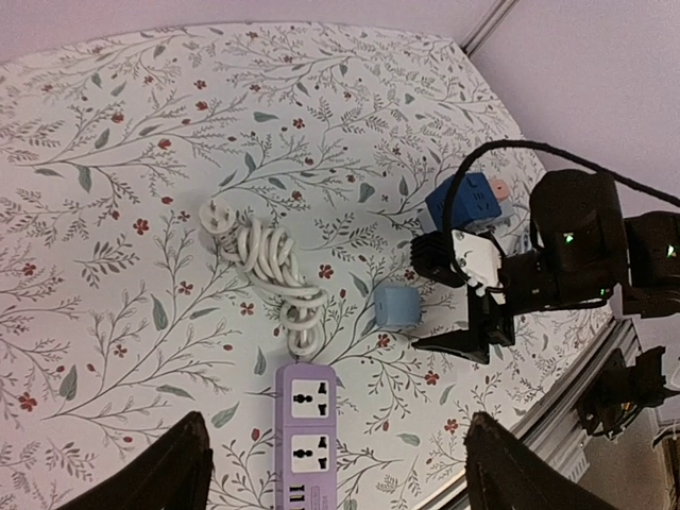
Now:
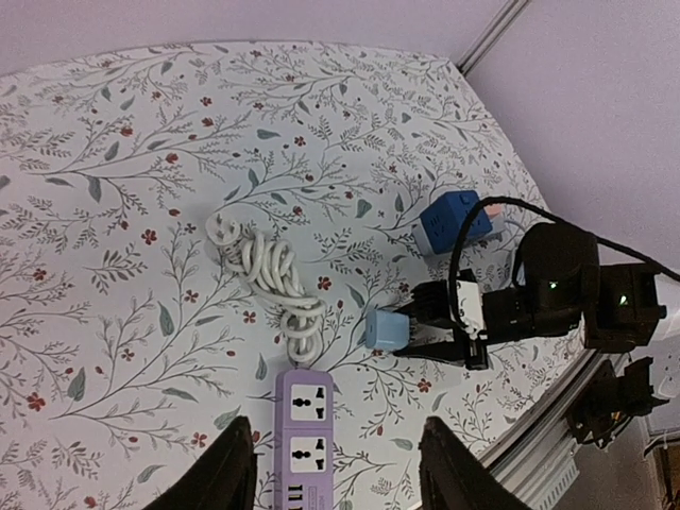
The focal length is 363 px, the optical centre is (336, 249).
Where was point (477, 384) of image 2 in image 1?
[486, 375]
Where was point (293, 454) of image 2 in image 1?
[295, 453]
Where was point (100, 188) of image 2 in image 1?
[90, 177]
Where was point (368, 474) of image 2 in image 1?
[373, 471]
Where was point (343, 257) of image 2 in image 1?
[346, 244]
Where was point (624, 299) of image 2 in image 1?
moved
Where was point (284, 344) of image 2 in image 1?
[284, 337]
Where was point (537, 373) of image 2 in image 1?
[547, 363]
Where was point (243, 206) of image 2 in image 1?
[240, 192]
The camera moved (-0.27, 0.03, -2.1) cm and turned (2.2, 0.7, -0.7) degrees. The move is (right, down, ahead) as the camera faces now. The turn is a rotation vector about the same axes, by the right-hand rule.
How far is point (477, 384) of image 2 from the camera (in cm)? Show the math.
Match in image 1: (486, 375)
Lens distortion: too large to triangulate
Estimated depth ≈ 42.6 cm
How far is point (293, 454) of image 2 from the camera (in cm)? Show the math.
Match in image 1: (295, 453)
Lens distortion: too large to triangulate
Estimated depth ≈ 28.6 cm
